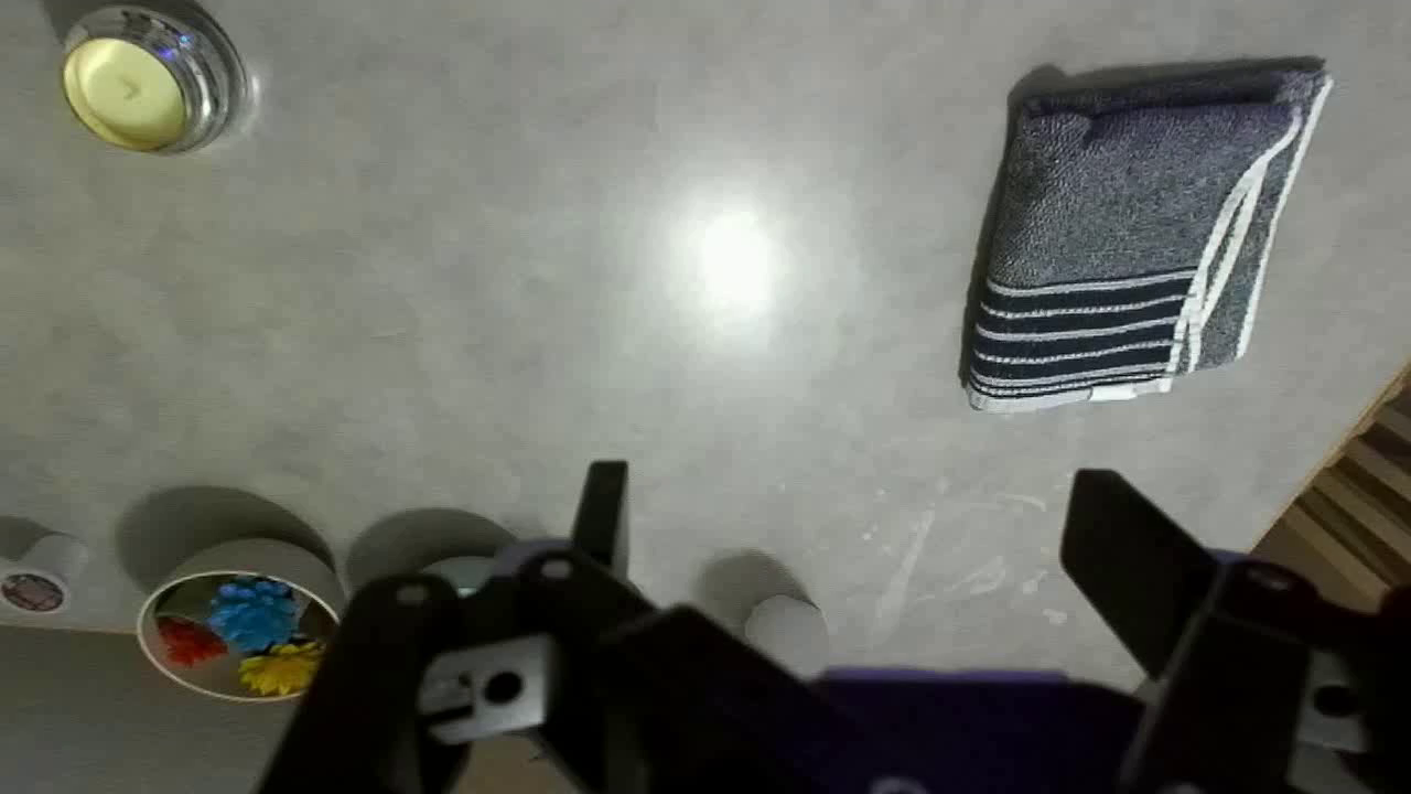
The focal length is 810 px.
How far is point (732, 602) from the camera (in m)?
0.814
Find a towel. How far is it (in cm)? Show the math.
Location: (1101, 211)
Endpoints: (1104, 401), (1177, 63)
Size in pixels = √((1177 - 1104)² + (401 - 63)²) = 346 px
Real size ≈ 25.6 cm
Depth = focal length · real size / size in pixels = 810 · 25.6 / 346 = 59.9 cm
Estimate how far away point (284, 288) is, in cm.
56.6
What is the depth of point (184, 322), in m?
0.573
